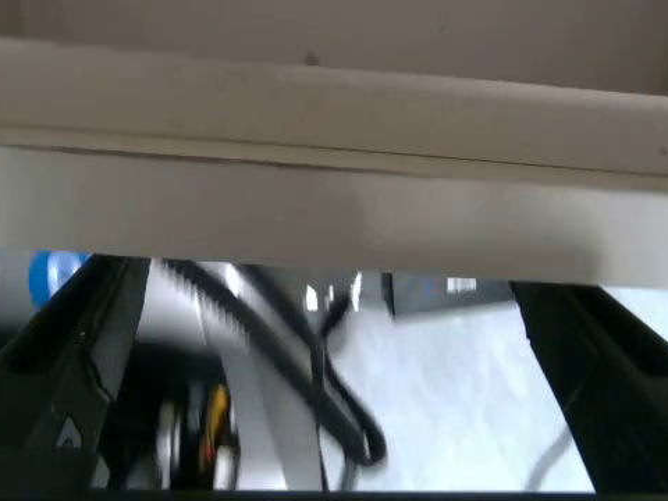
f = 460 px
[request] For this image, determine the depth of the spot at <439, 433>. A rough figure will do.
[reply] Approximately 73 cm.
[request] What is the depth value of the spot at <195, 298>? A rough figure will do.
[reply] Approximately 38 cm.
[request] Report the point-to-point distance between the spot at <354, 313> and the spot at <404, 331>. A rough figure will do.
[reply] Approximately 8 cm.
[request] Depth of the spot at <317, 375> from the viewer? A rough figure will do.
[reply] Approximately 44 cm.
